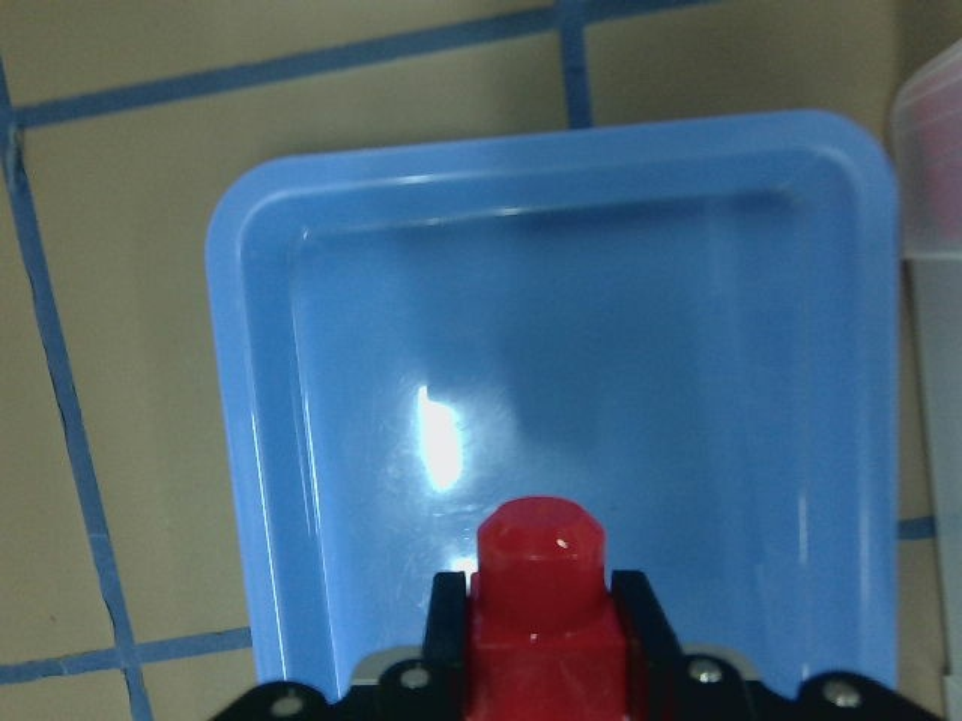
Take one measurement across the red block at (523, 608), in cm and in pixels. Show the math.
True span ≈ 2.9 cm
Edge pixels: (469, 608), (617, 608)
Span in pixels = 617 - 469 = 148 px
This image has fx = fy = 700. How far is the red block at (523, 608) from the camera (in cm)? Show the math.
Depth = focal length × true span / span in pixels = 700 × 2.9 / 148 = 13.7 cm
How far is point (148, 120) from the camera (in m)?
0.291
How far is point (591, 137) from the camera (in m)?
0.264
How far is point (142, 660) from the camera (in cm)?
31.7
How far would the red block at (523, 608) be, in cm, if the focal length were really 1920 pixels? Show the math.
Depth = focal length × true span / span in pixels = 1920 × 2.9 / 148 = 37.6 cm
